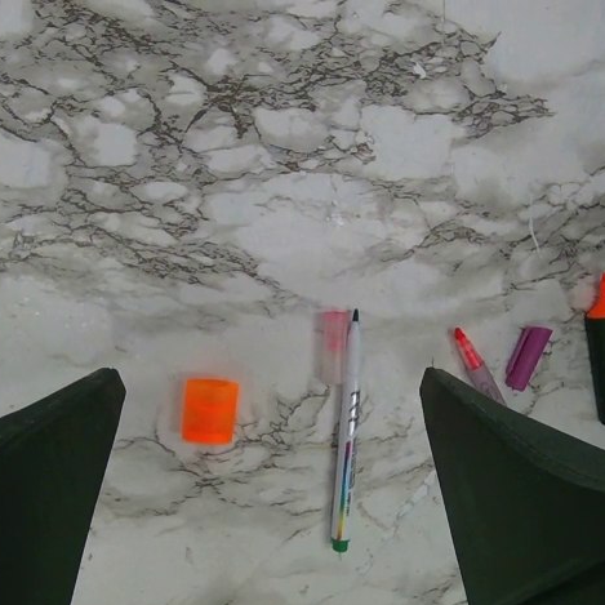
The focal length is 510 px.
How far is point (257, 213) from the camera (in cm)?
26.7
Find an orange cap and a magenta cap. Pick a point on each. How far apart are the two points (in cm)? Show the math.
Orange cap: pixel (208, 416), depth ≈ 25.6 cm
Magenta cap: pixel (532, 342), depth ≈ 30.6 cm
Gap across the image ≈ 19.1 cm
Depth gap = 30.6 - 25.6 = 5.0 cm
Total distance = √(gap across the image² + depth gap²) = √(19.1² + 5.0²) = 19.7 cm
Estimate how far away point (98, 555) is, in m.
0.258
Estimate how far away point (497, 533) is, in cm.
9.6
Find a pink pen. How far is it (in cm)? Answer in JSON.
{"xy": [480, 377], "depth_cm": 29.7}
